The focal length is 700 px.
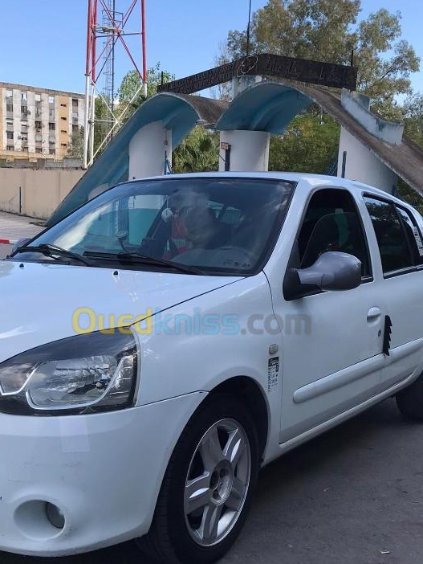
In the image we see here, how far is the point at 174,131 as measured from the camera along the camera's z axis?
22848 mm

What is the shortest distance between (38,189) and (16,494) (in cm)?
3341

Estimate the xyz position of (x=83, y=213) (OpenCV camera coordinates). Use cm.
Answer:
(-73, -39, 403)

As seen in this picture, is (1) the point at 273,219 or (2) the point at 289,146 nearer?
(1) the point at 273,219

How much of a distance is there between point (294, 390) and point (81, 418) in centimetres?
124

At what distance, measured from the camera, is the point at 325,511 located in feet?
11.3

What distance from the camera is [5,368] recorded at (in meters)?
2.28

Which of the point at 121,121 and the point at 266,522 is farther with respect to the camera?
the point at 121,121

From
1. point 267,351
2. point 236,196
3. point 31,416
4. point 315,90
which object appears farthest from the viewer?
point 315,90

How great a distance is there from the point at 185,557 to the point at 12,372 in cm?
102

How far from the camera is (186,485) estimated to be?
2.61m

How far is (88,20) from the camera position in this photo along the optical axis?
3653cm

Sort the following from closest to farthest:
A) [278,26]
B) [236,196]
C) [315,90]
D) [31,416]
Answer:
[31,416] < [236,196] < [315,90] < [278,26]

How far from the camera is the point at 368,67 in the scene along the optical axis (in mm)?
45836

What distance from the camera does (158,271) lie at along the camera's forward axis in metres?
3.07

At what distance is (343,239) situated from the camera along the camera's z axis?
3.83 metres

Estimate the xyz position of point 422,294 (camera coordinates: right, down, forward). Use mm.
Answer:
(1354, 82, 4527)

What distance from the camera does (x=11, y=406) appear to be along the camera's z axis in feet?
7.36

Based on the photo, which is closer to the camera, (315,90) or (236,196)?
(236,196)

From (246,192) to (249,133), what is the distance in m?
17.5

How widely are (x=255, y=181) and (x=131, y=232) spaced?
0.70 m

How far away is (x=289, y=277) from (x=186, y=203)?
777 millimetres

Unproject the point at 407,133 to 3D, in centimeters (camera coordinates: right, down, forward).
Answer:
(1197, -903, 4368)
